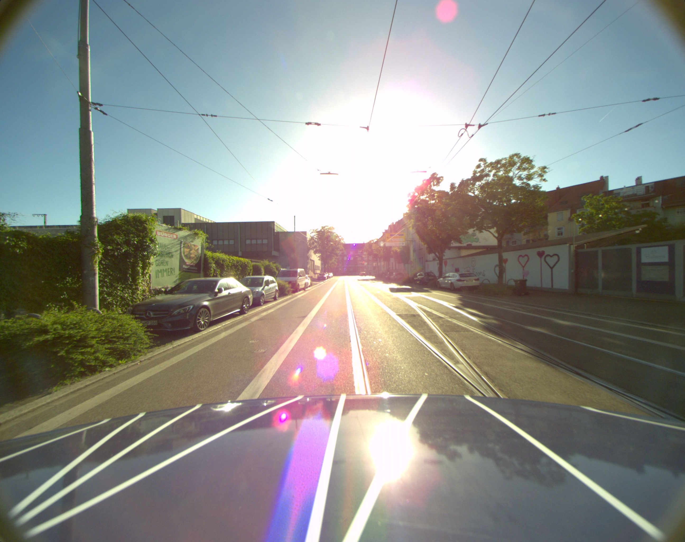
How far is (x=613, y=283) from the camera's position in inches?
438

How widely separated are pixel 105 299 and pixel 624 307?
61.3 ft

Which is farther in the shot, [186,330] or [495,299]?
[495,299]

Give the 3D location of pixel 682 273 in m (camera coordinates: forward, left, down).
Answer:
(8.86, -12.46, -0.01)

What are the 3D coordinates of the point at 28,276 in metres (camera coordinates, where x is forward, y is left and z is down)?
(5.78, 7.57, 0.07)

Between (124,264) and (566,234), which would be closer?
(124,264)

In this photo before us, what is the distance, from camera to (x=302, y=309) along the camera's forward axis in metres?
11.1

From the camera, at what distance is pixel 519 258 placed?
660 inches

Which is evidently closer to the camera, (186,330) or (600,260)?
(186,330)

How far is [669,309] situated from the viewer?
28.8 ft

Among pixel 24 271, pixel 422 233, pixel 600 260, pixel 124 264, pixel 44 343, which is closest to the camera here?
pixel 44 343

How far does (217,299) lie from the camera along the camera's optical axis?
24.2 ft

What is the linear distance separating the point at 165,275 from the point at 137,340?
6.60 meters

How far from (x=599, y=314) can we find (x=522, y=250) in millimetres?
8737

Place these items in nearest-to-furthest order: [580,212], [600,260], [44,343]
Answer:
[44,343] < [600,260] < [580,212]

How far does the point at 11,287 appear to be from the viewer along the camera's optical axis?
551 centimetres

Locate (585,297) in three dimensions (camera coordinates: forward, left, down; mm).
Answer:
(12213, -12262, 1223)

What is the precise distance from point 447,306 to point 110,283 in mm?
12814

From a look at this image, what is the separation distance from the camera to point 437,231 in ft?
72.9

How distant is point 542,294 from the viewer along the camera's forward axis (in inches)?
549

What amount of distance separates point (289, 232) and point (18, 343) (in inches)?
2275

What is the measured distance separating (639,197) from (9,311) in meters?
73.9

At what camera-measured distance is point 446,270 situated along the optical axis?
29.1m
